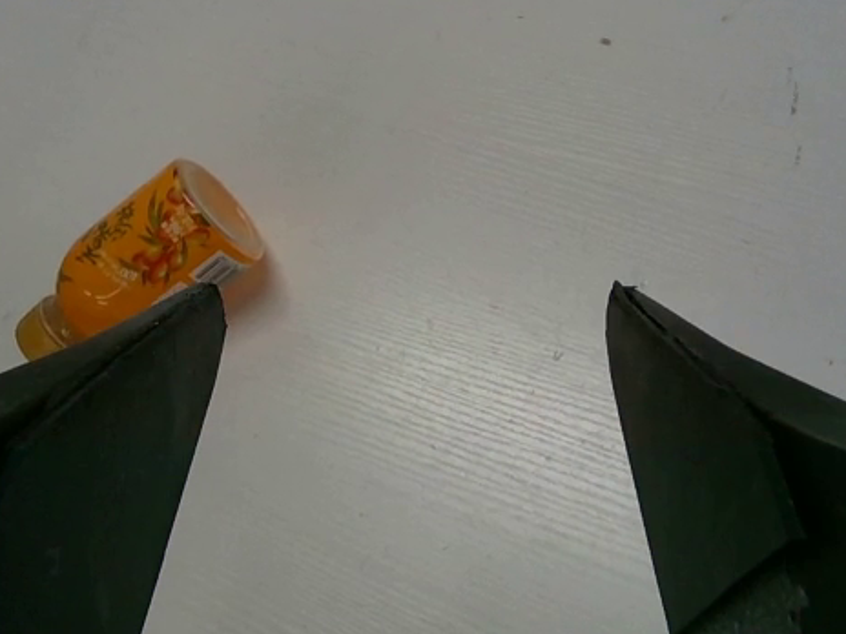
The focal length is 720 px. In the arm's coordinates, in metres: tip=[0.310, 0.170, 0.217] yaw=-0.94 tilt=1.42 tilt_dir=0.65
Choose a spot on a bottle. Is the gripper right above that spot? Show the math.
Bottle: at (181, 232)
Going straight down, the gripper lands at: (483, 484)
Offset right in the picture ≈ -0.129 m
Offset up in the picture ≈ 0.097 m
Picture right, in the arm's axes = (cos(yaw), sin(yaw)) = (cos(-0.94), sin(-0.94)) = (0.590, -0.808)
Picture up, in the arm's axes = (-sin(yaw), cos(yaw)) = (0.808, 0.590)
Move = offset right * picture right + offset up * picture up = -0.129 * (0.590, -0.808) + 0.097 * (0.808, 0.590) = (0.002, 0.161) m
Target = tip + move = (0.310, 0.170) + (0.002, 0.161) = (0.312, 0.331) m
Length of the move = sqrt(0.002^2 + 0.161^2) = 0.161 m
Lined up (within 0.02 m)? 0.161 >= 0.02, so no
